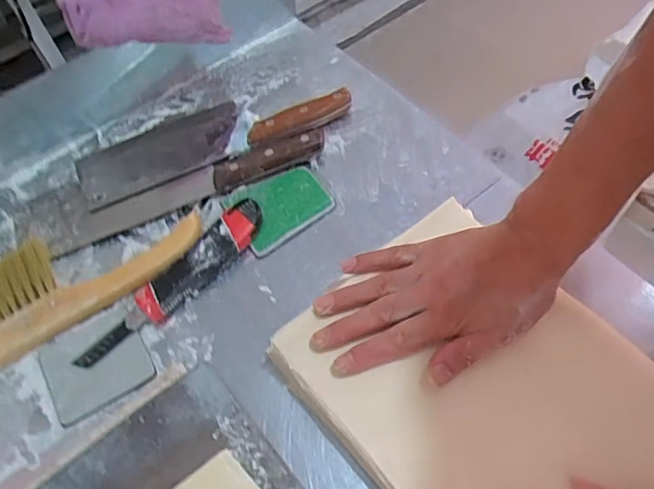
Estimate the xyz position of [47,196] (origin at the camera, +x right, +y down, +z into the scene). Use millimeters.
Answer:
(-294, -51, 575)

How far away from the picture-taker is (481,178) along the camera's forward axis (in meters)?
0.570

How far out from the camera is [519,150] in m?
1.495

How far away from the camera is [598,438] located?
433 mm

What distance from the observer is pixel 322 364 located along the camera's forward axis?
43.9cm

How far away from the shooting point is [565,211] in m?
0.410

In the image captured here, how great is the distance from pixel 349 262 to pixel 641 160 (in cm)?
23.4

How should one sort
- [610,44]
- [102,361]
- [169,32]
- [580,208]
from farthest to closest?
[610,44]
[169,32]
[102,361]
[580,208]

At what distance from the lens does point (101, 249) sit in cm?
53.7

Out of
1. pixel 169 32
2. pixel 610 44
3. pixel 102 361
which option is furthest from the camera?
pixel 610 44

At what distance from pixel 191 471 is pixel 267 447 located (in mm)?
56

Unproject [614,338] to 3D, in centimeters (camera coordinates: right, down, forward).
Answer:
(24.2, 7.9, 45.9)

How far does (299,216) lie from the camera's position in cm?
54.6

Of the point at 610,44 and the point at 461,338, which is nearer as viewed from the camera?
the point at 461,338

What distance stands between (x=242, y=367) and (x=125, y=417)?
4.04 inches

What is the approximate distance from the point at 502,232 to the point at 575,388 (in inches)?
5.59

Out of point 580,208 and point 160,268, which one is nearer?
point 580,208

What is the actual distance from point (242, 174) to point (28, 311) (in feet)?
0.765

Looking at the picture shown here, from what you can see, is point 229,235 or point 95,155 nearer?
point 229,235

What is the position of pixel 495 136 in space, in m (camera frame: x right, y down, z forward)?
(0.465, -0.299, 1.503)

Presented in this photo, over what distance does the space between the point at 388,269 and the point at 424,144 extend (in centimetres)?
19.1

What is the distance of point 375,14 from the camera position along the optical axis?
2313 millimetres

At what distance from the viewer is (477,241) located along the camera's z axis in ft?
1.467
